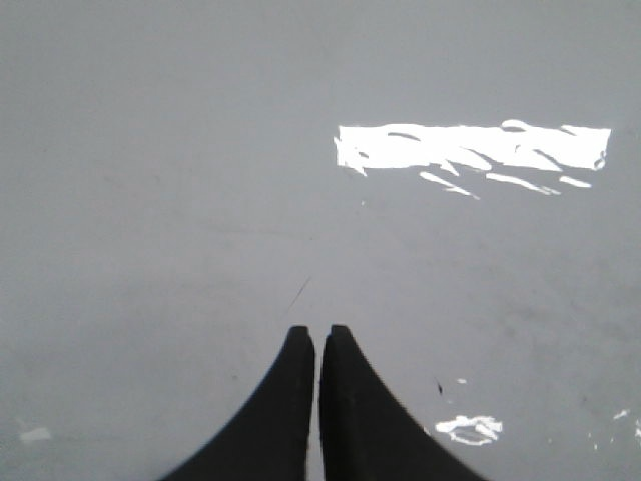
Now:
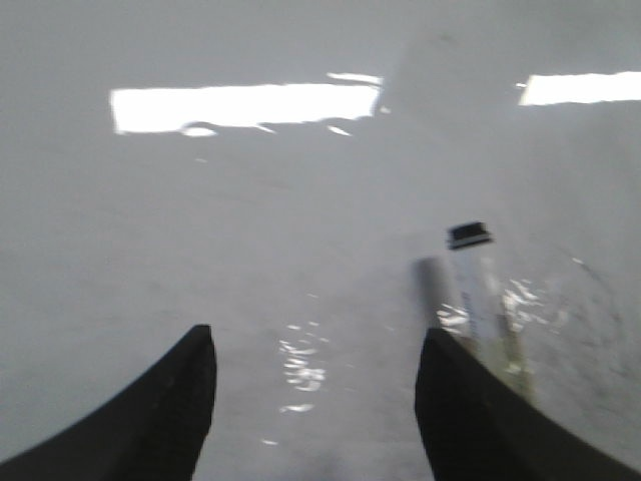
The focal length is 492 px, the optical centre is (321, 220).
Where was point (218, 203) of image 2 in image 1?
[527, 194]
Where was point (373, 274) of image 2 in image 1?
out of view
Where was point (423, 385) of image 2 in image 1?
on the gripper
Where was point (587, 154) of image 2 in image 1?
out of view
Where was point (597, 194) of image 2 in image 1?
out of view
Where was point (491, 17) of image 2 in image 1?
out of view
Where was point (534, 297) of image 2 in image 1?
out of view
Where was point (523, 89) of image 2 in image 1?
out of view
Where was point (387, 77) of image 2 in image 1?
out of view
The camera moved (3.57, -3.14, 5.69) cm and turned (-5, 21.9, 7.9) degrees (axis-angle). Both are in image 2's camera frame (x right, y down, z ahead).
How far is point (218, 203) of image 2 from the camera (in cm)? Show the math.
Match in image 1: (527, 194)
Lens distortion: small
Corrected for the turn = (527, 194) rotated by (5, -21.9, -7.9) degrees = (322, 140)
Parallax in x = 322 - 218 = 104 px
Pixels from centre = 322 - 321 = 1 px
Depth = (focal length × move right - pixels from centre × move ahead) / parallax = (492 × 3.57 - 1 × 5.69) / 104 = (1756.44 - 5.69) / 104 = 1750.75 / 104 = 16.8 cm
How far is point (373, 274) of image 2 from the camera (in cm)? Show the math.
Match in image 1: out of view, so can't triangulate
Depth ≈ 19.2 cm
